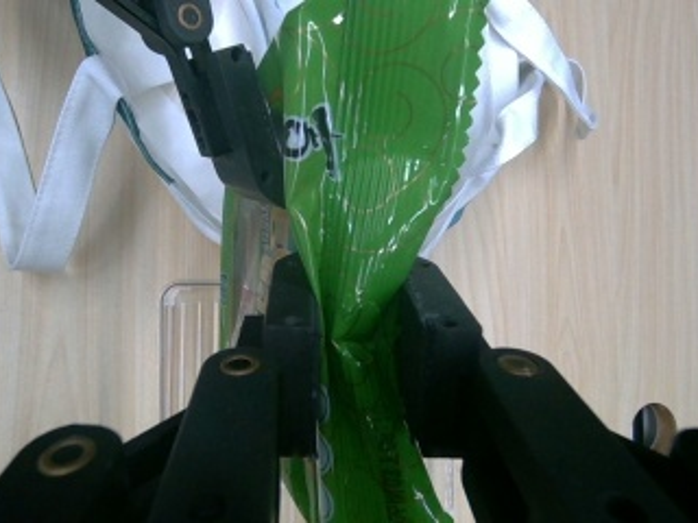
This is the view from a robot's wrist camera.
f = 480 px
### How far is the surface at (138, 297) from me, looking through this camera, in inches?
11.2 inches

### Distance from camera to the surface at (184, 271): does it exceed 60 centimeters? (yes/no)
no

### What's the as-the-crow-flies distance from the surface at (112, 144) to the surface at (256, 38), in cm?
11.3 centimeters

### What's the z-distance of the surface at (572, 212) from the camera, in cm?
39.5 centimeters

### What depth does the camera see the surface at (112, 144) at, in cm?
28.5 centimeters

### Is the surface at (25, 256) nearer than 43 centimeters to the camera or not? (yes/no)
yes

